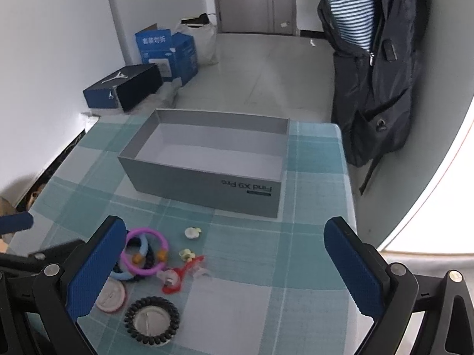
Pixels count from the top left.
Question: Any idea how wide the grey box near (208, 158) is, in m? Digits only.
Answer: 0.117

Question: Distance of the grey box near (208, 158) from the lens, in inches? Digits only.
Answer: 12.5

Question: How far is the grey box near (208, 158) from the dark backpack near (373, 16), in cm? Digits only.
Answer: 39.2

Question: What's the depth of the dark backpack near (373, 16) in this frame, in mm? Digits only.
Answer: 327

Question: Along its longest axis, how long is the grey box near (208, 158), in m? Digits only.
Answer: 0.198

